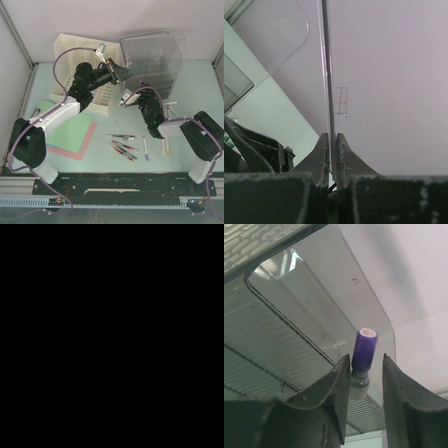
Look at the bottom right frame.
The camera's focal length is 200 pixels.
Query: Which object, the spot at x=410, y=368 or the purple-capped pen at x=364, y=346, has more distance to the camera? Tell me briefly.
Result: That's the spot at x=410, y=368.
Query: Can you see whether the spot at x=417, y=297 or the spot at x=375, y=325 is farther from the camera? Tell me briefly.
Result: The farther one is the spot at x=417, y=297.
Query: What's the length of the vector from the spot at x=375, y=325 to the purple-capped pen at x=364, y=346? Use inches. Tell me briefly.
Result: I get 8.7 inches.
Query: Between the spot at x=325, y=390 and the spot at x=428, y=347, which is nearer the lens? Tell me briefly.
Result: That's the spot at x=325, y=390.
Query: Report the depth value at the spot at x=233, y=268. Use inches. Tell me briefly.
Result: The camera is 3.9 inches from the spot at x=233, y=268.
